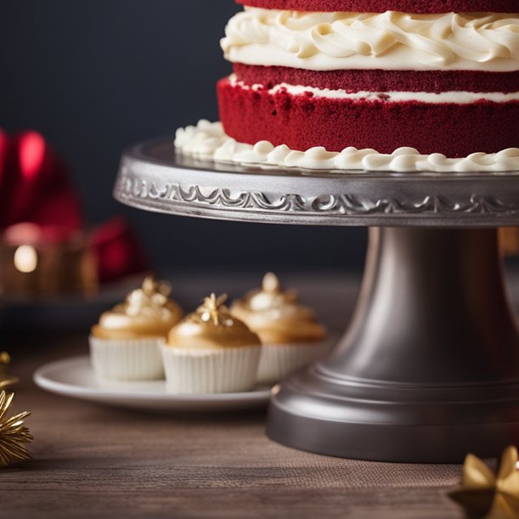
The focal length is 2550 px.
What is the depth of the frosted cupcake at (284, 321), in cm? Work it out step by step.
Edges: (246, 293), (300, 367)
Real size ≈ 4.3 cm
Apparent size = √((300 − 246)² + (367 − 293)²) = 92 px
Depth = focal length × real size ÷ apparent size = 2550 × 4.3 ÷ 92 = 119.2 cm
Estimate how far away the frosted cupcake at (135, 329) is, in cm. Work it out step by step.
Edges: (149, 275), (148, 381)
Real size ≈ 4.8 cm
Apparent size = √((149 − 148)² + (381 − 275)²) = 106 px
Depth = focal length × real size ÷ apparent size = 2550 × 4.8 ÷ 106 = 115.5 cm
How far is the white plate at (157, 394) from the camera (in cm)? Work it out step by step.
Edges: (37, 368), (263, 404)
Real size ≈ 10.1 cm
Apparent size = √((263 − 37)² + (404 − 368)²) = 229 px
Depth = focal length × real size ÷ apparent size = 2550 × 10.1 ÷ 229 = 112.5 cm
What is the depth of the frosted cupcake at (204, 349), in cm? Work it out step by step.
Edges: (213, 293), (213, 394)
Real size ≈ 4.5 cm
Apparent size = 394 − 293 = 101 px
Depth = focal length × real size ÷ apparent size = 2550 × 4.5 ÷ 101 = 113.6 cm
